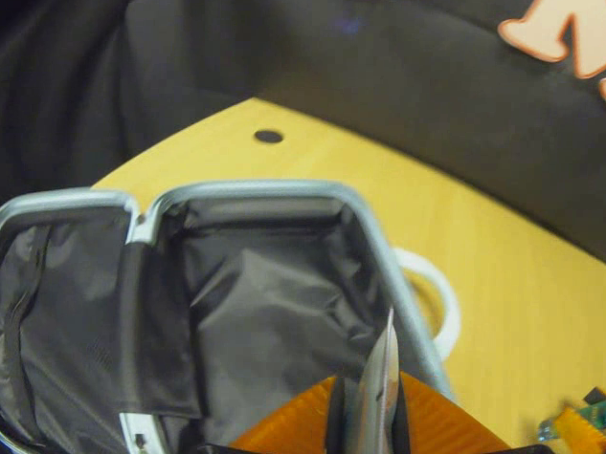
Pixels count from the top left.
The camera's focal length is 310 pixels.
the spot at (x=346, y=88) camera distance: 53 centimeters
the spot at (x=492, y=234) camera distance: 43 centimeters
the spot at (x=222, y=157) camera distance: 46 centimeters
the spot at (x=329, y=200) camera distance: 33 centimeters
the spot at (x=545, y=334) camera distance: 29 centimeters
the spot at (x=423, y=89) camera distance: 45 centimeters
